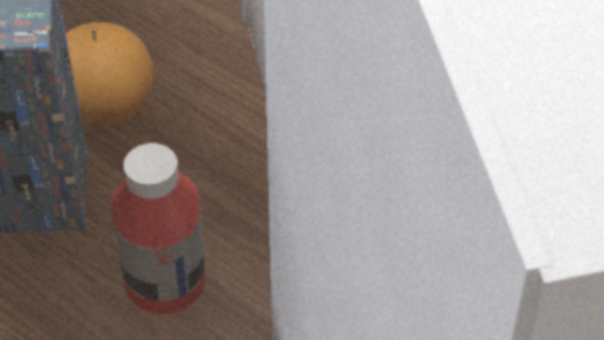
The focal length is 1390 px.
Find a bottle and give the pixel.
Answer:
[158,232]

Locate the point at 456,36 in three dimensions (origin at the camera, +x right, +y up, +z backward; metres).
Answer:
(0.036, 0.031, -0.324)

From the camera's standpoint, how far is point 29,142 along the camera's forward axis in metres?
0.85

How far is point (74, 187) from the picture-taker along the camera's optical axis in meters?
0.89

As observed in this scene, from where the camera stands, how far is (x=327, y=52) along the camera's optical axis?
0.47 meters

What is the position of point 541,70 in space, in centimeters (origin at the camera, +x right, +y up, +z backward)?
(5.5, 2.3, -31.8)

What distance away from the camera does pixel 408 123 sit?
14.39 inches

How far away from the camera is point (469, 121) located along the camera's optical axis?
1.007ft

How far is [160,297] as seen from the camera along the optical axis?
866mm

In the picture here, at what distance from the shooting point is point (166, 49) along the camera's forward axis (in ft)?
3.36

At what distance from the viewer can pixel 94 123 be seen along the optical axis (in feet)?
3.12
